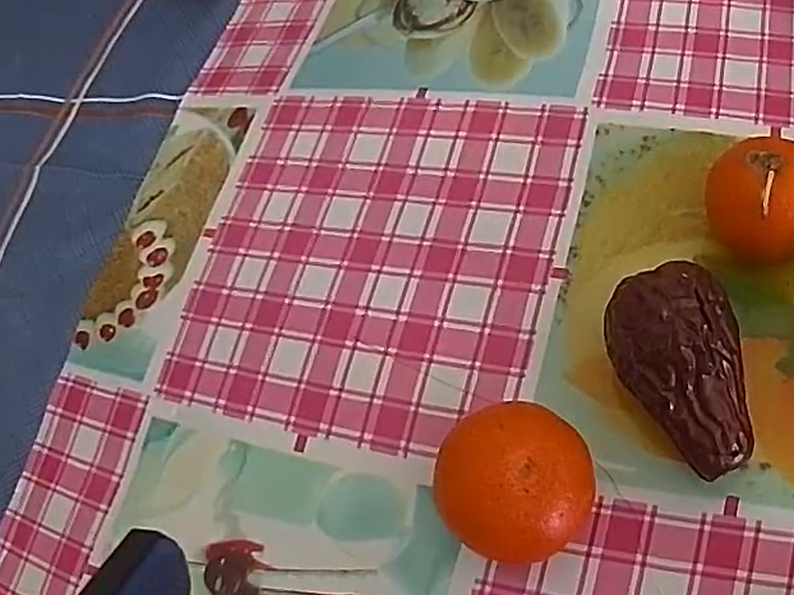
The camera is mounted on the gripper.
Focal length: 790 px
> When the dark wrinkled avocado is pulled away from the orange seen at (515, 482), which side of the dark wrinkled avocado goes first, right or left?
right
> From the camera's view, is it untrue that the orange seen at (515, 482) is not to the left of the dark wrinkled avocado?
yes
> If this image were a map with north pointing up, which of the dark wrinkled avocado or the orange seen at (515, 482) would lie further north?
the dark wrinkled avocado
